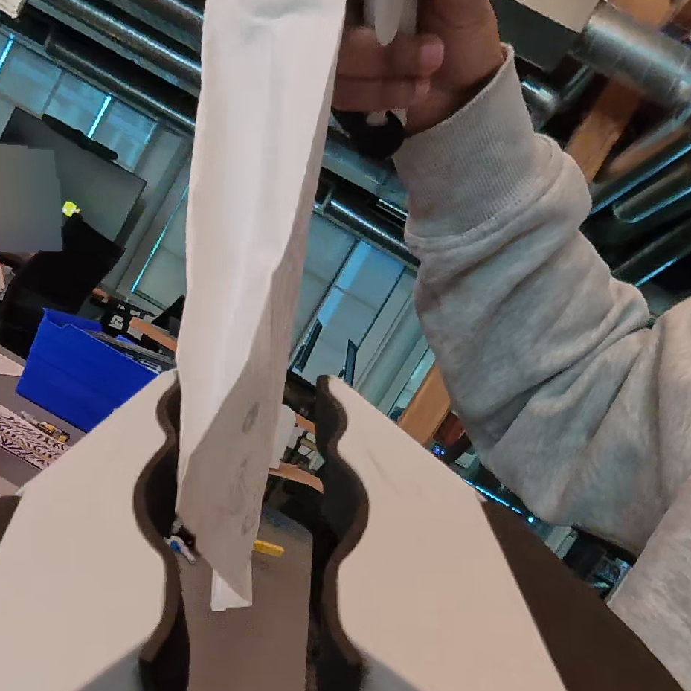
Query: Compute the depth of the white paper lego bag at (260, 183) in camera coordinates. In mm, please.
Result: 115 millimetres
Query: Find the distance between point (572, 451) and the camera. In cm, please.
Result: 44.6 centimetres
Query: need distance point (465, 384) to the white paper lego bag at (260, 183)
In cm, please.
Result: 36.0 centimetres
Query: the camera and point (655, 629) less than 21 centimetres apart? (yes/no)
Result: no
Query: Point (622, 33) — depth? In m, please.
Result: 2.821 metres
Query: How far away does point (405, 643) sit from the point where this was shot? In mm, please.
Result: 68 millimetres
